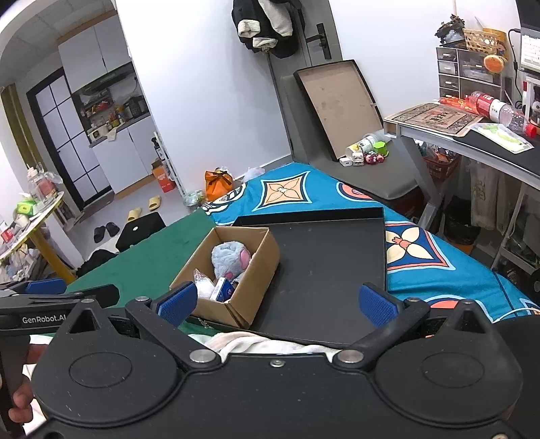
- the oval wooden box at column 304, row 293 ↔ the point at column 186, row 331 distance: not in frame
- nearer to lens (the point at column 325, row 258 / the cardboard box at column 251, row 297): the cardboard box at column 251, row 297
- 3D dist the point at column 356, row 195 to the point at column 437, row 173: 291 millimetres
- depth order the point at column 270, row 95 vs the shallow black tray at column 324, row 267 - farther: the point at column 270, row 95
